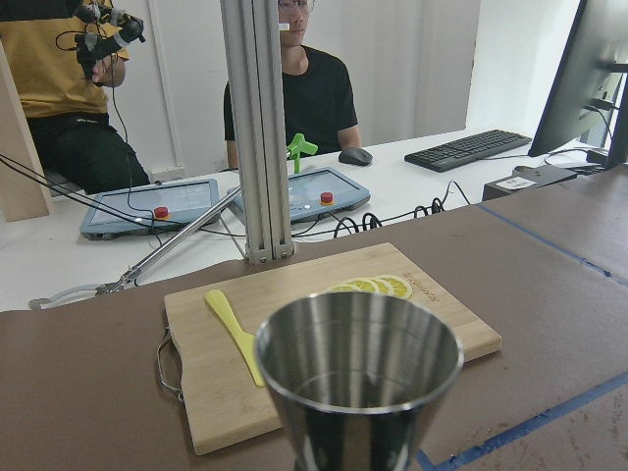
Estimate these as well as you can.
**Question:** Relative to the camera, is the point at (21, 444) farther off than the point at (103, 202)? (Y/N)
**Answer:** N.

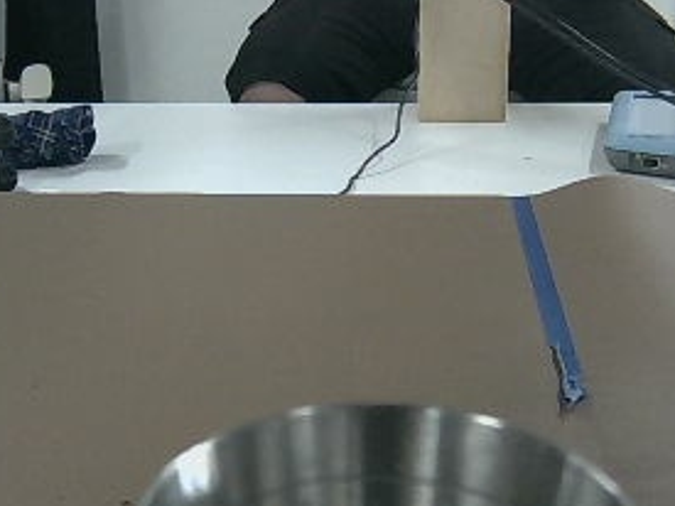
**Question:** Relative to the camera, is the point at (332, 217) farther off than the point at (389, 413)? (Y/N)
**Answer:** Y.

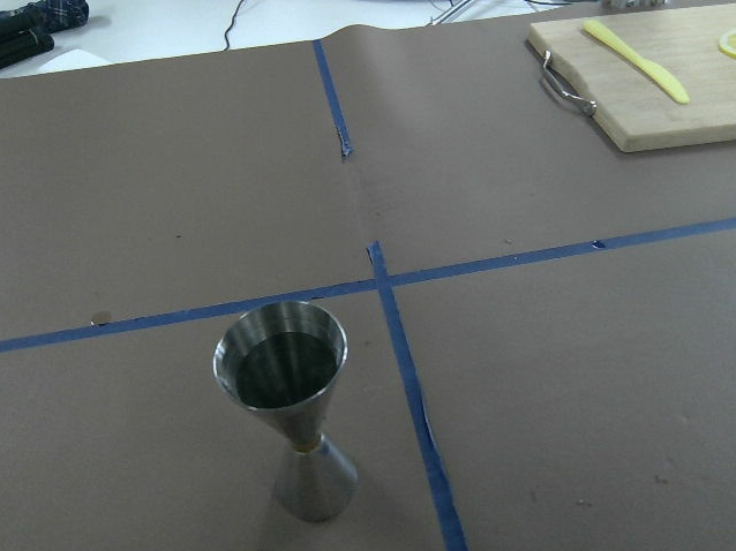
**Question:** Relative to the camera, is the point at (478, 173) farther off than the point at (630, 40)? (Y/N)
**Answer:** N.

